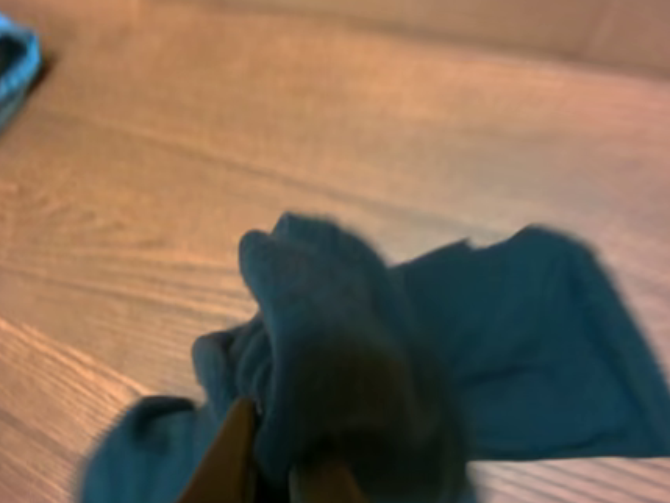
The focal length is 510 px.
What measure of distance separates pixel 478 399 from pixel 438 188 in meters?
0.163

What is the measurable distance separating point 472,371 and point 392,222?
0.415ft

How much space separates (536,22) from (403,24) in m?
0.109

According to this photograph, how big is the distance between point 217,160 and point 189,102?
0.243 feet

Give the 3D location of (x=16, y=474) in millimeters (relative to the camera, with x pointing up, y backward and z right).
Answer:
(-189, -399, -268)

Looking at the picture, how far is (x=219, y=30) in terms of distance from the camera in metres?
0.499

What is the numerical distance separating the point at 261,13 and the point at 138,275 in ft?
0.941

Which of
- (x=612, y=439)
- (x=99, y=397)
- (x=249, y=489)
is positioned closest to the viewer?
(x=249, y=489)

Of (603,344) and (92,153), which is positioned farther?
(92,153)

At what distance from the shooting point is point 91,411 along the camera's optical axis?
1.331 ft

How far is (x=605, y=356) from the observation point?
368mm

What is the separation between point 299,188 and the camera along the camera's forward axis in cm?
43.7

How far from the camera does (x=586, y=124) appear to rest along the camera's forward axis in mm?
418

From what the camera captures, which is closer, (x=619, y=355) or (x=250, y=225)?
(x=619, y=355)

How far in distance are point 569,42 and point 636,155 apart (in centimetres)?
10.2

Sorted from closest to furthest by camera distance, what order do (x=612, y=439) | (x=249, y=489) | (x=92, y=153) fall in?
(x=249, y=489) < (x=612, y=439) < (x=92, y=153)

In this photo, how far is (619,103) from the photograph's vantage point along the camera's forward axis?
0.419m

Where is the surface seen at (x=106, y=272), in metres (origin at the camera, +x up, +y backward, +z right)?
(-0.019, -0.440, -0.208)

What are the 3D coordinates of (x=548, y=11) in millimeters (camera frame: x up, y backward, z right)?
(180, -396, 159)

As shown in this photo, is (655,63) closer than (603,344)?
No

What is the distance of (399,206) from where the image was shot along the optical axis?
420mm

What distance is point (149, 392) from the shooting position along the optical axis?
15.89 inches

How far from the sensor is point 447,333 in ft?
1.244
